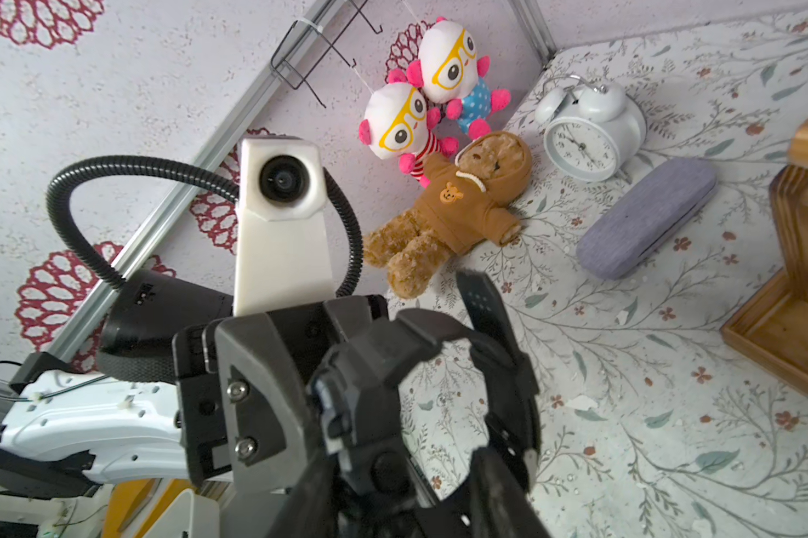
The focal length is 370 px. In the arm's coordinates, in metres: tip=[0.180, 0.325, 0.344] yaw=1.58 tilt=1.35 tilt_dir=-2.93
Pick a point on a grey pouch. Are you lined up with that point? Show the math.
Grey pouch: at (674, 190)
Where the gripper would land if lowered straight down: (407, 469)
Gap right in the image ≈ 0.134 m
Gap up in the image ≈ 0.301 m
Image right, in the arm's axes = (cos(yaw), sin(yaw)) = (cos(1.58), sin(1.58)) = (-0.009, 1.000)
Image up, in the arm's axes = (-sin(yaw), cos(yaw)) = (-1.000, -0.009)
Move = gap right × image right + gap up × image up = 0.134 × (-0.009, 1.000) + 0.301 × (-1.000, -0.009) = (-0.302, 0.131) m
New position = tip + move = (0.180, 0.325) + (-0.302, 0.131) = (-0.122, 0.456) m
Length of the move = √((-0.302)² + 0.131²) = 0.329 m
Lined up (within 0.02 m)? 0.329 ≥ 0.02, so no
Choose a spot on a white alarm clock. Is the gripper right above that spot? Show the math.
White alarm clock: at (593, 124)
Where the gripper would land if lowered straight down: (407, 469)
Gap right in the image ≈ 0.104 m
Gap up in the image ≈ 0.377 m
Image right, in the arm's axes = (cos(yaw), sin(yaw)) = (cos(1.58), sin(1.58)) = (-0.009, 1.000)
Image up, in the arm's axes = (-sin(yaw), cos(yaw)) = (-1.000, -0.009)
Move = gap right × image right + gap up × image up = 0.104 × (-0.009, 1.000) + 0.377 × (-1.000, -0.009) = (-0.378, 0.101) m
New position = tip + move = (0.180, 0.325) + (-0.378, 0.101) = (-0.198, 0.426) m
Length of the move = √((-0.378)² + 0.101²) = 0.391 m
Lined up (within 0.02 m)? 0.391 ≥ 0.02, so no
